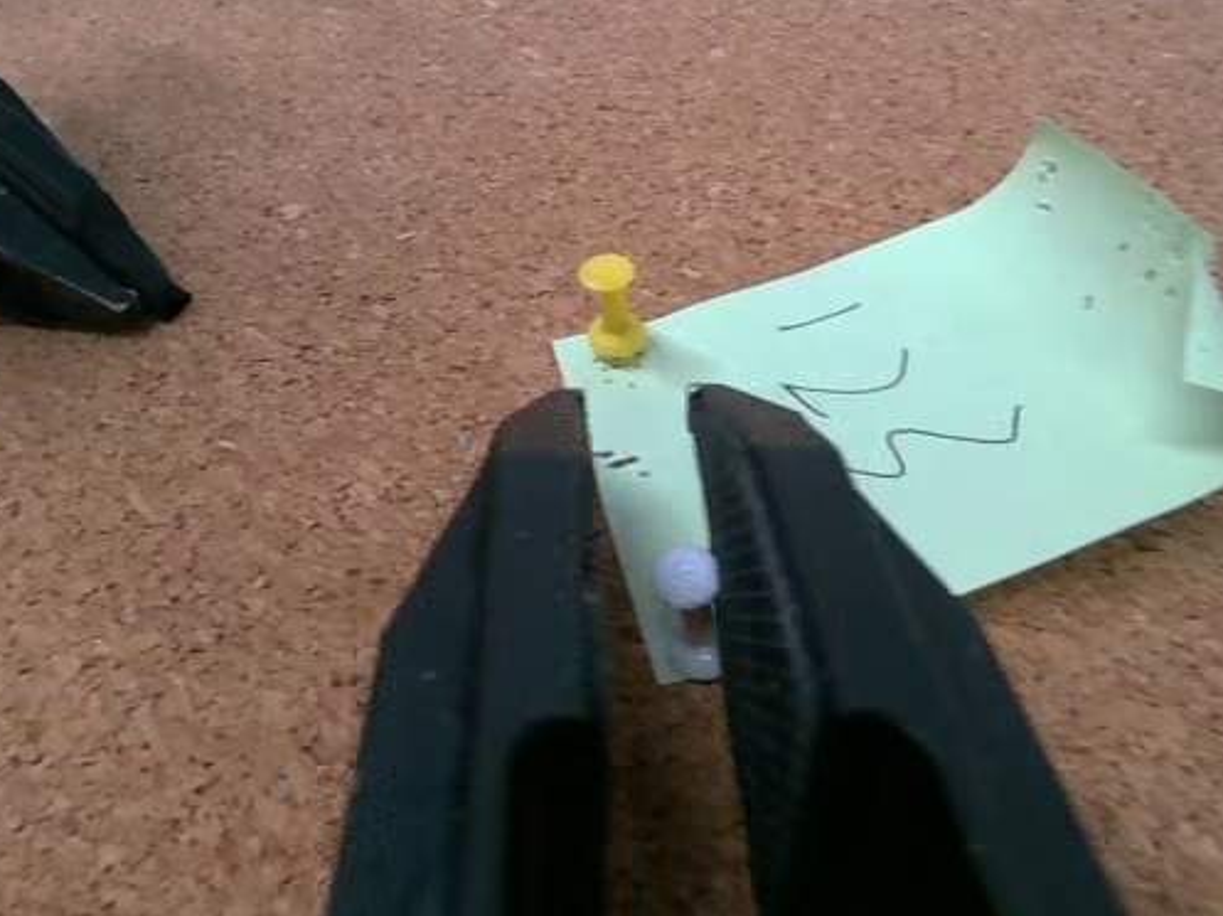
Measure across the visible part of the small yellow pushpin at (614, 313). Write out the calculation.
Physical span ≈ 1.5 cm
Opposite edges: (606, 253), (621, 366)
Span in the image = √((621 − 606)² + (366 − 253)²) = 114 px
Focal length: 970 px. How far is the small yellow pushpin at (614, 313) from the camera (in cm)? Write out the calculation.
Depth = focal length × physical span ÷ span in the image = 970 × 1.5 ÷ 114 = 12.8 cm
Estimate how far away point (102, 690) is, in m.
0.097
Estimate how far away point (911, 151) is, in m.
0.154
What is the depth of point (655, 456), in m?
0.113
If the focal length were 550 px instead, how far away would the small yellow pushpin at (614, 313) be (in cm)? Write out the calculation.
Depth = focal length × physical span ÷ span in the image = 550 × 1.5 ÷ 114 = 7.2 cm
